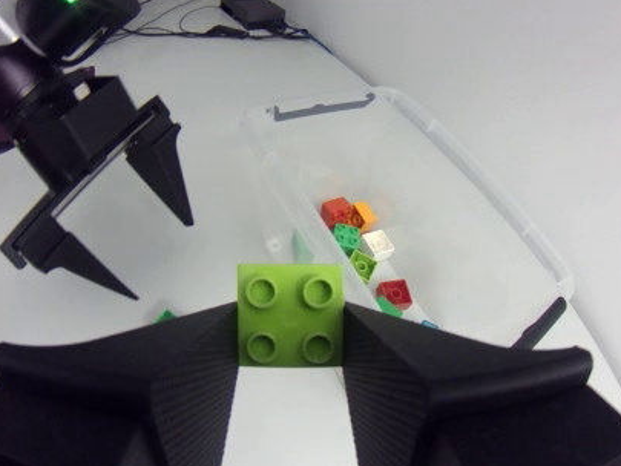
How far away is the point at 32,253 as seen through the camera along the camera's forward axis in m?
0.165

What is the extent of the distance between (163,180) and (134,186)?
0.786 ft

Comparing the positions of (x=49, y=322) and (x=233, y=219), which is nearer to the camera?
(x=49, y=322)

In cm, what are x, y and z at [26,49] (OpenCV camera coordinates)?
(-17.6, -11.3, 14.0)

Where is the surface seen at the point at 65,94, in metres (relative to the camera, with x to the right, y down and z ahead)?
(-0.152, -0.085, 0.165)

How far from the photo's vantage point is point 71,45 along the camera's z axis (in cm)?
14.2

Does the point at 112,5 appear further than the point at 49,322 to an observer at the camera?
No

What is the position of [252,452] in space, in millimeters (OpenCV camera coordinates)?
(-52, 206, 276)

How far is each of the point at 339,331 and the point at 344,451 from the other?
0.871 ft

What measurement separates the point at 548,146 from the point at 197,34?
832 millimetres

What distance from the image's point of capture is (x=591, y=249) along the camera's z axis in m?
0.403

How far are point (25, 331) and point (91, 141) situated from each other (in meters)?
0.303

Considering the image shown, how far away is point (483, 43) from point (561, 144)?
0.670 feet

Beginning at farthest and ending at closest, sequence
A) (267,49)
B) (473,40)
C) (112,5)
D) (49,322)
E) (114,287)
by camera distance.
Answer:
1. (267,49)
2. (473,40)
3. (49,322)
4. (114,287)
5. (112,5)

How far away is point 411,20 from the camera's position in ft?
1.836

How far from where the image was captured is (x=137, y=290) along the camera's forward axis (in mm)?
353

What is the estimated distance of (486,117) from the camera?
51.0 cm

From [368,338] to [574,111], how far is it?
1.645 feet

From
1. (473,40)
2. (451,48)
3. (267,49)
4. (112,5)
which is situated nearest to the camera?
(112,5)

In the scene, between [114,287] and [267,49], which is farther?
[267,49]

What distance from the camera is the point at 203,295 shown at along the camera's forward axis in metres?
0.367

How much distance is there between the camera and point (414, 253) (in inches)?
15.38

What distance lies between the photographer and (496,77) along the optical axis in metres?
0.464
